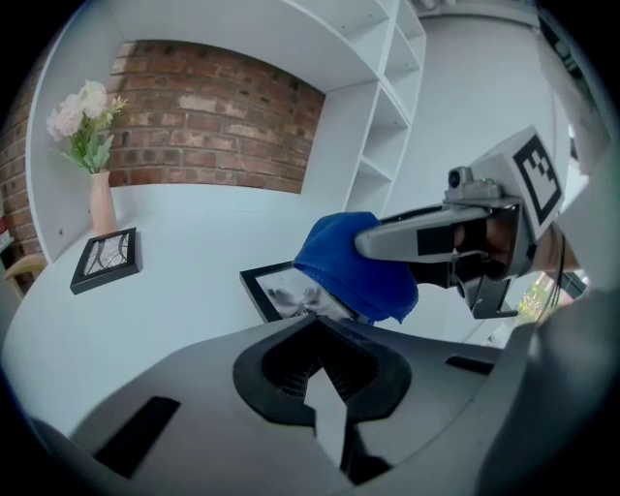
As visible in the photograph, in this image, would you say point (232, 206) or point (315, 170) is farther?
point (315, 170)

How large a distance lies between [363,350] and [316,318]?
0.045m

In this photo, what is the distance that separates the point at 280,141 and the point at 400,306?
61.6cm

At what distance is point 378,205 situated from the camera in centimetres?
60.0

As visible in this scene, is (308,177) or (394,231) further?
(308,177)

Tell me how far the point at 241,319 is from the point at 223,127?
1.775ft

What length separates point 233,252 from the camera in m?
0.241

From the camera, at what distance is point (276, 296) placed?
0.549 feet

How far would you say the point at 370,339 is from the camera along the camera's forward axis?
6.9 cm

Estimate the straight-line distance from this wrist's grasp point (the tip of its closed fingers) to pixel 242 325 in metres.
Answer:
0.088

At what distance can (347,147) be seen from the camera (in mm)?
375

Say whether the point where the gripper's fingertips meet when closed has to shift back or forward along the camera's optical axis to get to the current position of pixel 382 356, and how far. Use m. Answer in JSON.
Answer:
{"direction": "back", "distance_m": 0.057}

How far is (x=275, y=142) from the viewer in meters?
0.472

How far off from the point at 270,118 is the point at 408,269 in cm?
60.7

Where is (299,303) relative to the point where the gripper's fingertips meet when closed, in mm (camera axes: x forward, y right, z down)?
(60, -24, 16)

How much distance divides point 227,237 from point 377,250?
0.286 meters

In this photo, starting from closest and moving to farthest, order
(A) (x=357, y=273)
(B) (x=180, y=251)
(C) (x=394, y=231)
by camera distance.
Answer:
(C) (x=394, y=231) → (A) (x=357, y=273) → (B) (x=180, y=251)

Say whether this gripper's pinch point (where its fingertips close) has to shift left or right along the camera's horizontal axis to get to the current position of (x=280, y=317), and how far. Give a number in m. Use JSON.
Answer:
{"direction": "left", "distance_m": 0.042}

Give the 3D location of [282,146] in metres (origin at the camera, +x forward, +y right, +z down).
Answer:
(0.494, -0.118, -0.385)

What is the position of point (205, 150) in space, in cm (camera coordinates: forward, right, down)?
(35.0, -33.7, -30.2)

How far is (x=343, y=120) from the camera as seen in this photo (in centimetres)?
36.6

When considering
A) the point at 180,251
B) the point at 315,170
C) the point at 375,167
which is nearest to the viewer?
the point at 180,251

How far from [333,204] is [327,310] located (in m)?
0.341

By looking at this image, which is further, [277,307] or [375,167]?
[375,167]

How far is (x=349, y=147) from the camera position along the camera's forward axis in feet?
1.214

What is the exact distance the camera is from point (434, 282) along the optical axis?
0.134 metres

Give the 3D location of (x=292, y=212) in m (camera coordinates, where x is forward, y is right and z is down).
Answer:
(0.580, -0.085, -0.137)
